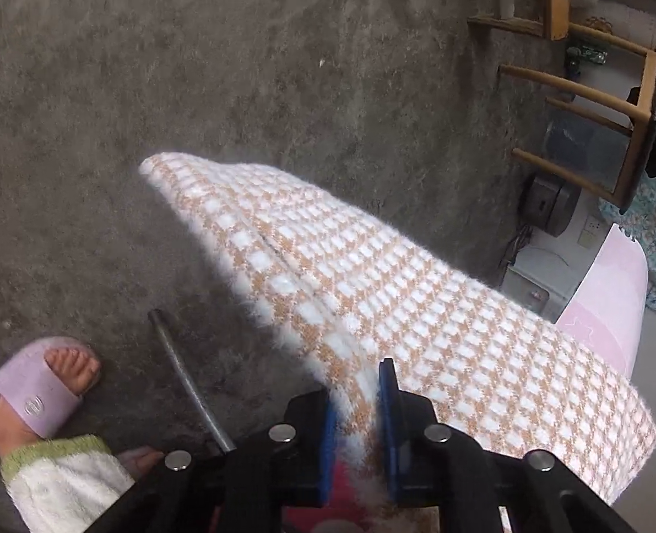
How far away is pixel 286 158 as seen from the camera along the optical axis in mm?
415

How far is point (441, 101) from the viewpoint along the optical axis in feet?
1.782

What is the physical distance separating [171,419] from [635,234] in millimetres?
1735

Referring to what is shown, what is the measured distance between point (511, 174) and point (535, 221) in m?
0.332

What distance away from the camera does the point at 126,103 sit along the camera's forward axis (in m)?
0.257

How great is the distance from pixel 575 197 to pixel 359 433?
1.339 meters

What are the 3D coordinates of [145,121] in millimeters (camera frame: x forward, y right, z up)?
(280, -185, 145)

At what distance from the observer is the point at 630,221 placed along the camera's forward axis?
39.99 inches

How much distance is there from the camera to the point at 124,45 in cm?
22.3

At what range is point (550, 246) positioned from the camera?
1423 mm

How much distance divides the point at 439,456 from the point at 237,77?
0.376m

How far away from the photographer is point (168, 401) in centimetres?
46.5

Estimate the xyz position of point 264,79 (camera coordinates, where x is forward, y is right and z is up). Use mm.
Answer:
(338, -76, 212)

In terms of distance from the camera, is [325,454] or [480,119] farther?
[480,119]

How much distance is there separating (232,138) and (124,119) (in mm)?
128

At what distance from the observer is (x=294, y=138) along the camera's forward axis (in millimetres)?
407

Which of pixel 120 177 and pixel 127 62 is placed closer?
pixel 127 62

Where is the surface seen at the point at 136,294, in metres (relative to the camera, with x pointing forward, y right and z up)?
(0.363, -0.234, -0.031)

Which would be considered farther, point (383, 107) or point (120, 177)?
point (383, 107)

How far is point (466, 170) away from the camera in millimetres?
713

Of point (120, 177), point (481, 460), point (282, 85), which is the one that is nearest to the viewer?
point (481, 460)

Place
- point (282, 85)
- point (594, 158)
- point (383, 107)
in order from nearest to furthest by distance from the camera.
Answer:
point (282, 85), point (383, 107), point (594, 158)

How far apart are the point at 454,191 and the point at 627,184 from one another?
0.550 metres
